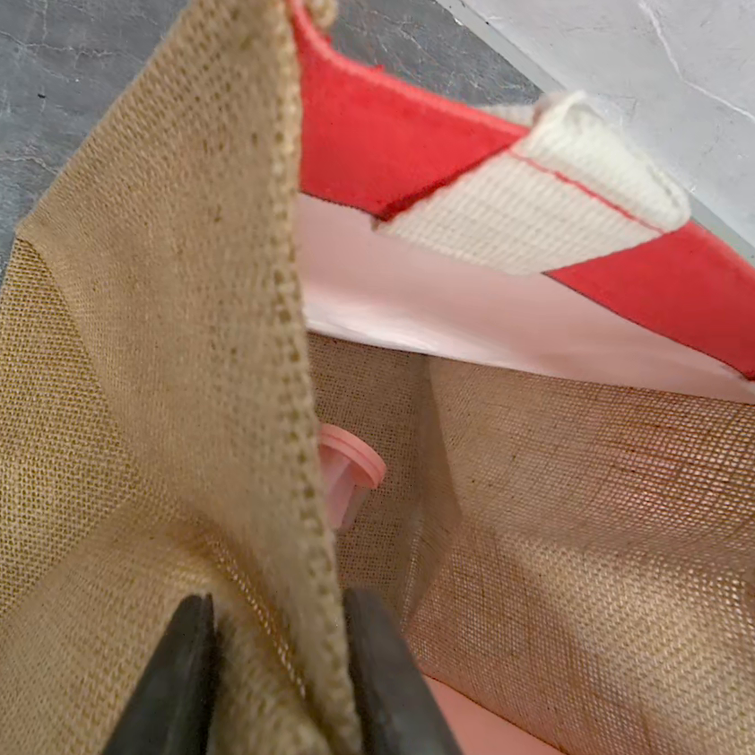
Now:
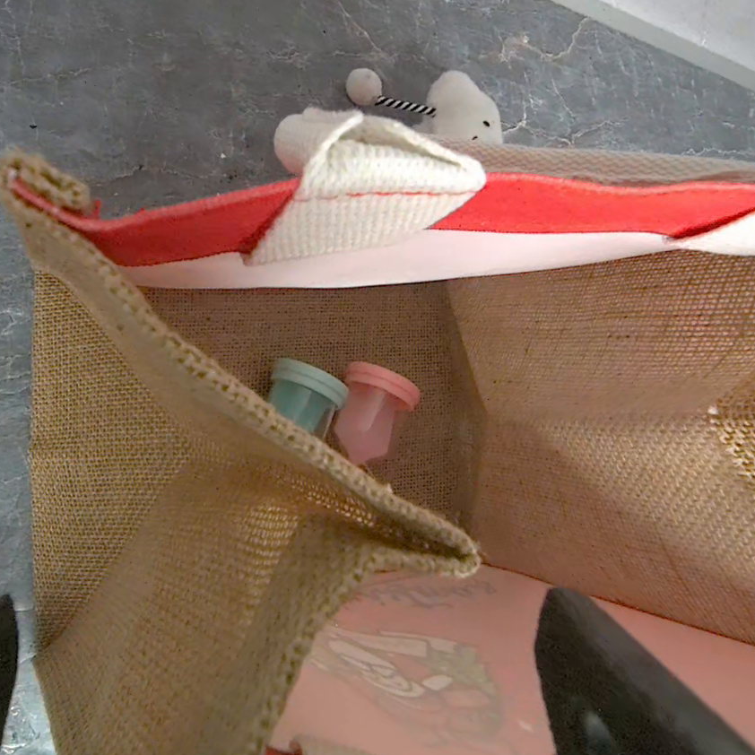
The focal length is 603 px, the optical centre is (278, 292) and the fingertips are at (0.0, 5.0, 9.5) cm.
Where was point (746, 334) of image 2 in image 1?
out of view
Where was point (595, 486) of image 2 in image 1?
[577, 622]
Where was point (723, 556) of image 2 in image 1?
[710, 735]
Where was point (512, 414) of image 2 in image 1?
[492, 521]
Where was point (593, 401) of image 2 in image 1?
[592, 531]
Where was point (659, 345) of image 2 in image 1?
[670, 490]
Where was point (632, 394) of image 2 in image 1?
[640, 535]
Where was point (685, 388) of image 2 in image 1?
[706, 544]
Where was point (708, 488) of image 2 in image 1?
[716, 658]
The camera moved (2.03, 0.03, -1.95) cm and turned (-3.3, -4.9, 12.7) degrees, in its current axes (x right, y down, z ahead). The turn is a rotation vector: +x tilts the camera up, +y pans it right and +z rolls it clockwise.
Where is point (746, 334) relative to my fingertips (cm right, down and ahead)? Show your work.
In image 1: out of view, so can't triangulate
Depth by eye ≈ 18.4 cm
Right of the camera = (x - centre x) * depth / focal length = (746 - 278) * 18.4 / 603 = 14.3 cm
Down from the camera = (y - centre y) * depth / focal length = (334 - 292) * 18.4 / 603 = 1.3 cm
From the fingertips = (right, down, depth) - fingertips = (14.3, 1.3, 18.4) - (0.0, 5.0, 9.5) = (14.3, -3.7, 8.9) cm
Would the fingertips close on that exact spot? no
